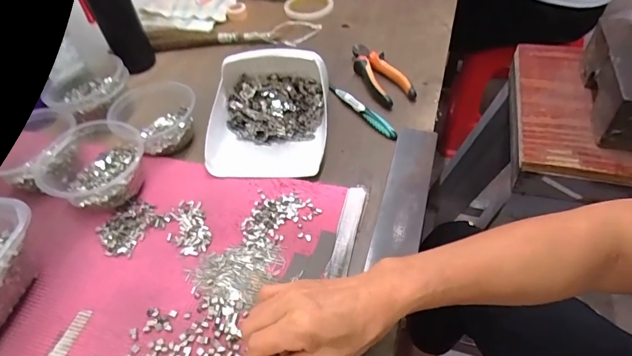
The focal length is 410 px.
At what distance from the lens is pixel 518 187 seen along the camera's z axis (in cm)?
57.3

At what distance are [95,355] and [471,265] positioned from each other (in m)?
0.343

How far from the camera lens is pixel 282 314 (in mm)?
305

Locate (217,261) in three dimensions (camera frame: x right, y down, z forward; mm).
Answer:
(-102, 87, 421)

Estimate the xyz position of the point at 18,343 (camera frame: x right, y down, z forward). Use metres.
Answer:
(-0.283, 0.157, 0.385)

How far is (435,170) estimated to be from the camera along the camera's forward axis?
1.351 meters

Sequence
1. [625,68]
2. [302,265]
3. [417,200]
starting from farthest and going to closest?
[625,68]
[417,200]
[302,265]

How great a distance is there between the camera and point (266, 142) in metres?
0.540

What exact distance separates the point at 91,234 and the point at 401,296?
1.160 feet

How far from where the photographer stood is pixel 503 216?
62.6cm

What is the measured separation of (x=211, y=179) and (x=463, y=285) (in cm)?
31.5

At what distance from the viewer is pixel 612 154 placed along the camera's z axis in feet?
1.746

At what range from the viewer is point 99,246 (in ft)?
1.466

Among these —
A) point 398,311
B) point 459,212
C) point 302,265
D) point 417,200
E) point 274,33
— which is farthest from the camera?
point 459,212

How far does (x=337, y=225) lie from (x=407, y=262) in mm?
111

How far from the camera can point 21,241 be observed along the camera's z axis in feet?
1.307

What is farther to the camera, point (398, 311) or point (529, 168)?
point (529, 168)

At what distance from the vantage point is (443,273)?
32.8cm

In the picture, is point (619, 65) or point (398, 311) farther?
point (619, 65)

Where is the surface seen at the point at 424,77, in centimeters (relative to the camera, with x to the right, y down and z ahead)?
(16.5, -15.4, 62.0)

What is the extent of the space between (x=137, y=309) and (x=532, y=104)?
1.961 ft

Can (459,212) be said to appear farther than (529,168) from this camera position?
Yes

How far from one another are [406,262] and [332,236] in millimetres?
106
